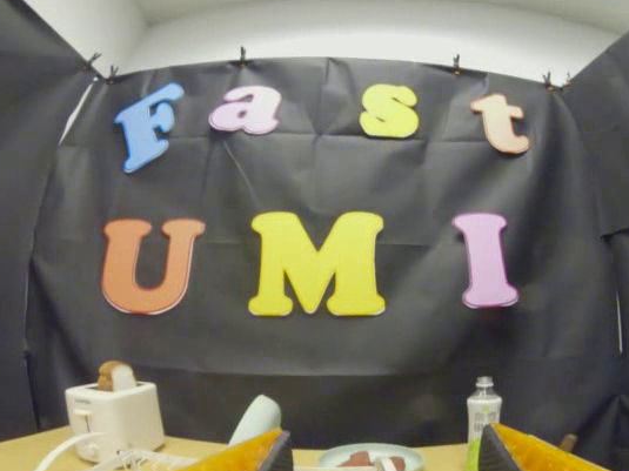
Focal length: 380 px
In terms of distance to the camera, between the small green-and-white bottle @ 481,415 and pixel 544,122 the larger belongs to pixel 544,122.
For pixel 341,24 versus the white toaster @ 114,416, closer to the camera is the white toaster @ 114,416.
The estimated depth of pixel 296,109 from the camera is 117 centimetres.
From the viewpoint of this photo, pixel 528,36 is 136 centimetres away.
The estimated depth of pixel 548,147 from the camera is 108 centimetres.
